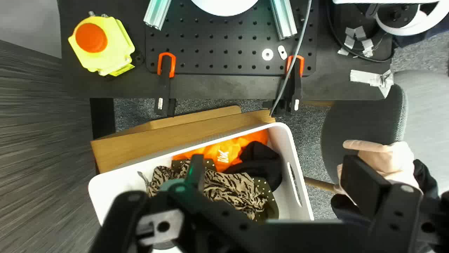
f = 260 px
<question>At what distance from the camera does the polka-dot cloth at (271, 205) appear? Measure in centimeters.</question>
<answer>roughly 56.4 cm</answer>
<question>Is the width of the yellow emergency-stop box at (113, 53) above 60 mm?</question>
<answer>yes</answer>
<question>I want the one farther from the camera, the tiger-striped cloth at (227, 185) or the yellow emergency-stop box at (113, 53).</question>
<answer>the tiger-striped cloth</answer>
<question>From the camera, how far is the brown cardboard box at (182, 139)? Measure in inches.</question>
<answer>roughly 23.2 in</answer>
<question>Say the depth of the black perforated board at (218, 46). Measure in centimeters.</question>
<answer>roughly 46.2 cm</answer>
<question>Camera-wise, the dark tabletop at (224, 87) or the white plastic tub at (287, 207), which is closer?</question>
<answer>the dark tabletop</answer>
